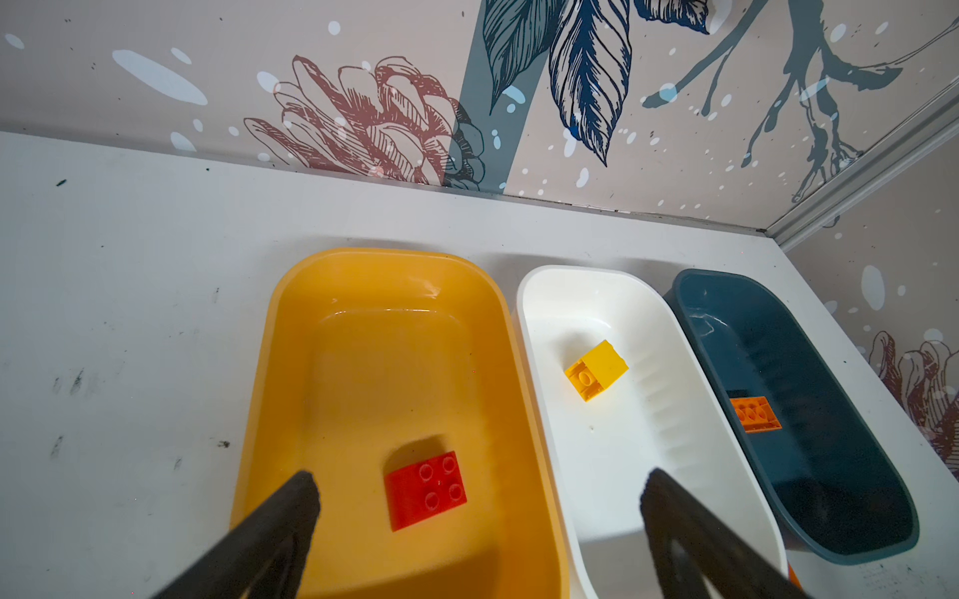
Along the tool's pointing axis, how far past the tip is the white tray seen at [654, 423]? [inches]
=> 6.6 in.
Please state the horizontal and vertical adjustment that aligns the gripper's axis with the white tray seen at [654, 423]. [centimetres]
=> Right: 16.6 cm and down: 15.6 cm.
